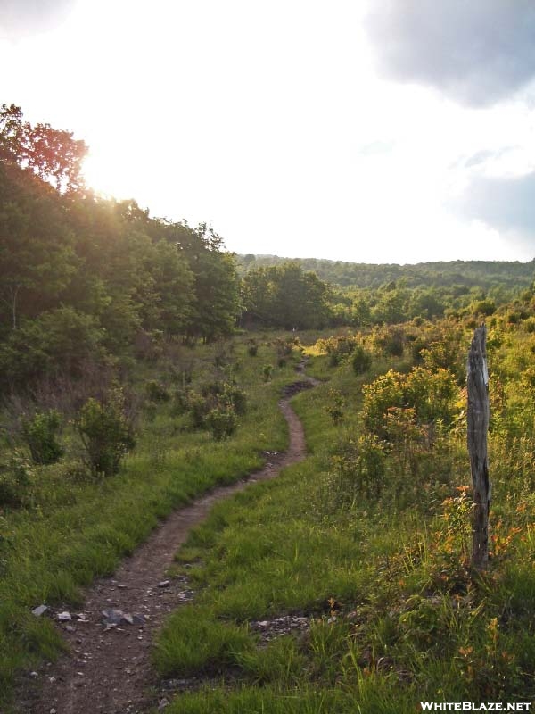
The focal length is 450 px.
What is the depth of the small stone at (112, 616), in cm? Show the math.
Edges: (101, 615), (124, 615)
Real size ≈ 27.6 cm
Apparent size = 124 - 101 = 23 px
Distance from the camera = focal length * real size / apparent size = 450 * 27.6 / 23 = 540.0 cm
